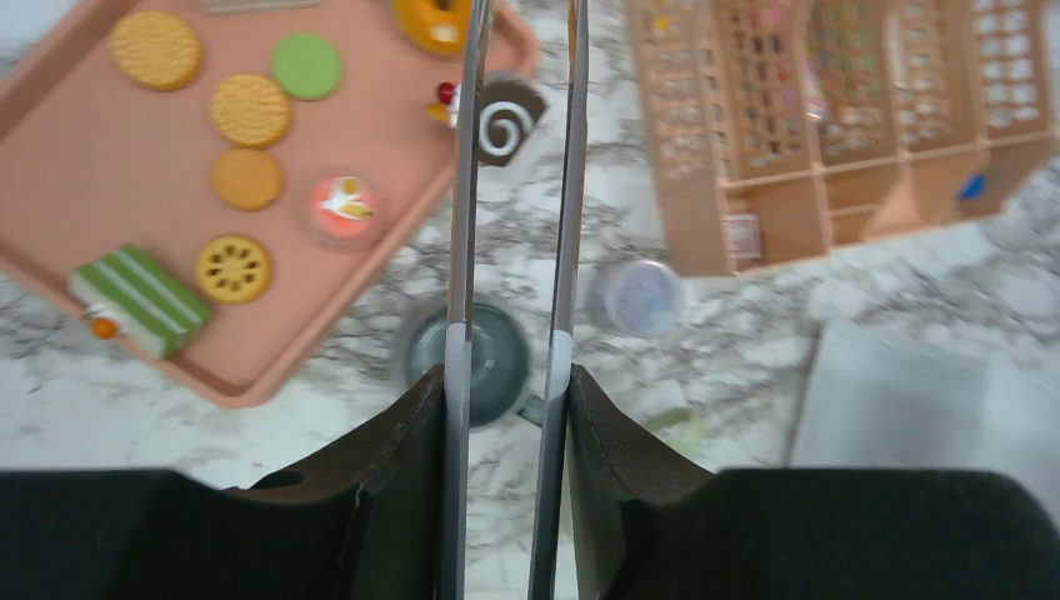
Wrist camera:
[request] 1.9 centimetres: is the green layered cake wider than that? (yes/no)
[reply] Yes.
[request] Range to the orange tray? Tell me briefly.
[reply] I'd say 34.0 centimetres.
